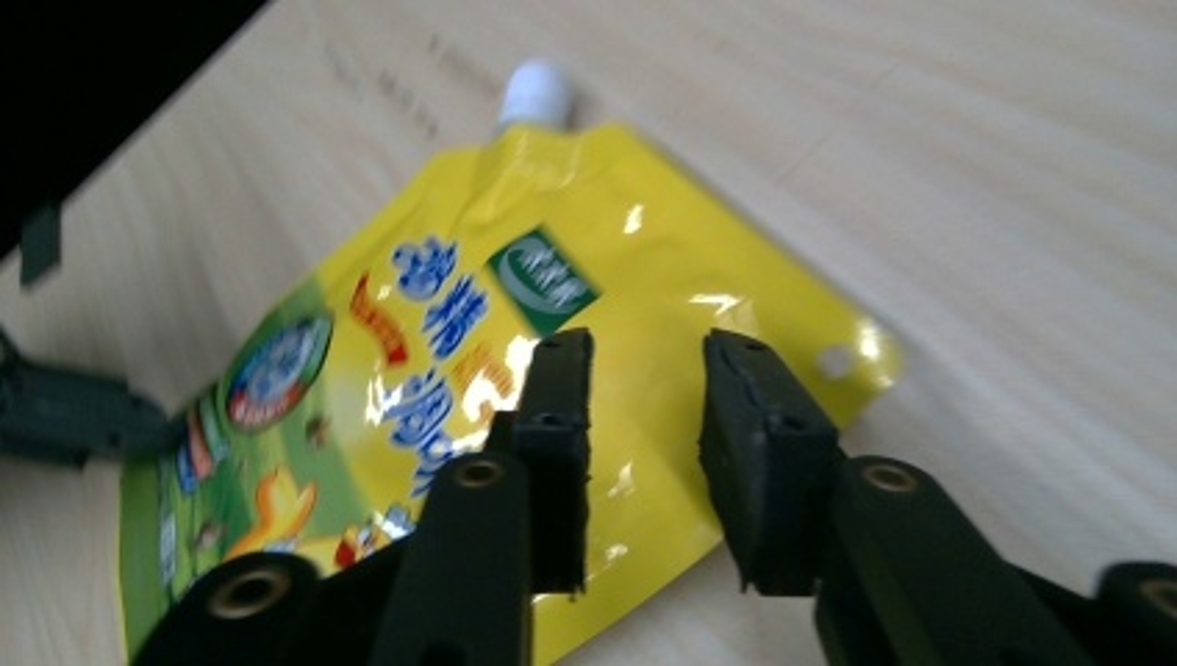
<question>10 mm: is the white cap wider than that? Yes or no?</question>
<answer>Yes.</answer>
